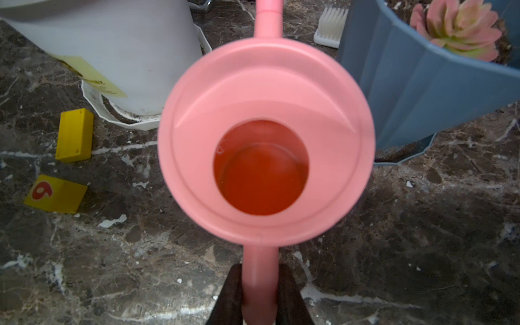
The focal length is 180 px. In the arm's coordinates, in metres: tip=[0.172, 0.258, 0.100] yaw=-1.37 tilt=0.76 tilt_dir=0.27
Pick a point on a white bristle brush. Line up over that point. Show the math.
White bristle brush: pixel (330, 25)
Going straight down, the gripper lands at: (258, 271)
Offset right in the picture: about 0.090 m
Offset up in the picture: about 0.261 m
Picture right, in the arm's axes = (cos(yaw), sin(yaw)) = (cos(-1.37), sin(-1.37)) = (0.199, -0.980)
Picture up, in the arm's axes = (-sin(yaw), cos(yaw)) = (0.980, 0.199)
Move = offset right * picture right + offset up * picture up = 0.090 * (0.199, -0.980) + 0.261 * (0.980, 0.199) = (0.274, -0.036) m
Target = tip + move = (0.172, 0.258) + (0.274, -0.036) = (0.446, 0.222) m
Distance to move = sqrt(0.274^2 + (-0.036)^2) = 0.276 m
Lined up before moving (within 0.02 m)? 0.276 >= 0.02, so no
